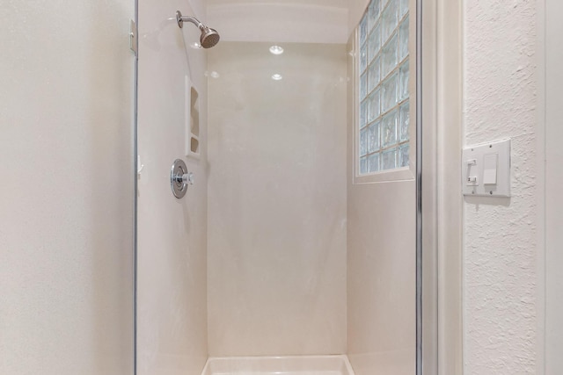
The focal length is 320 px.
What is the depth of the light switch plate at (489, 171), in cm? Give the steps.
Opposite edges: (486, 143), (486, 196)
True size ~ 10.6 cm
Size in the image = 196 - 143 = 53 px
Depth = focal length * true size / size in the image = 320 * 10.6 / 53 = 64.0 cm
